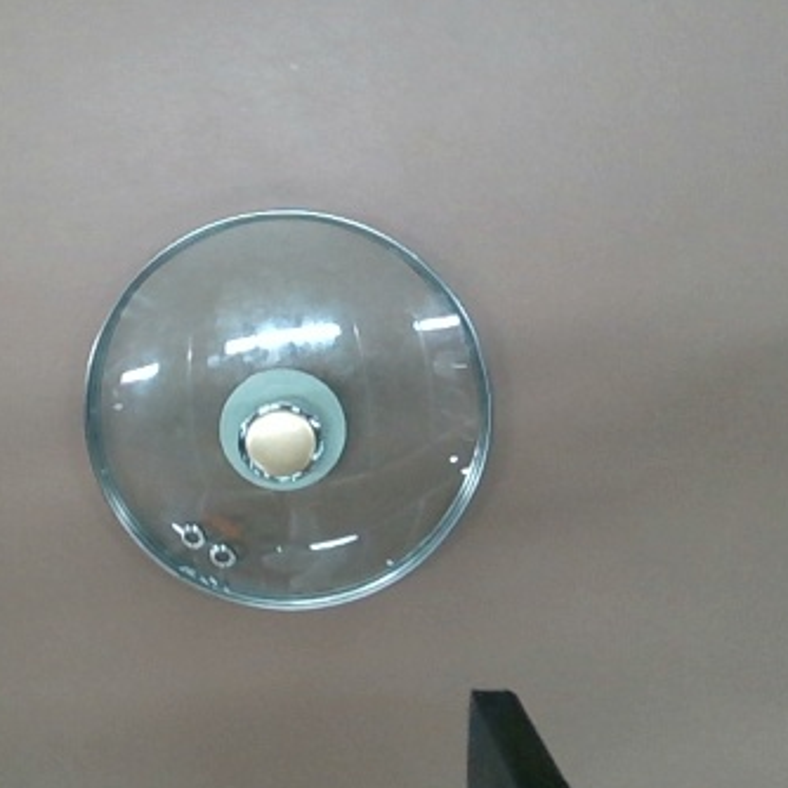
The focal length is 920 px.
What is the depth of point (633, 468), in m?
0.53
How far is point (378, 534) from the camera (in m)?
0.55
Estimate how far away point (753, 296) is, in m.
0.51
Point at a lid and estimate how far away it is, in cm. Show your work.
Pixel: (286, 392)
Endpoints: (86, 410), (489, 410)
Size in pixels = 489 - 86 = 403 px
Physical size ≈ 23.7 cm
Depth = focal length * physical size / size in pixels = 920 * 23.7 / 403 = 54.1 cm
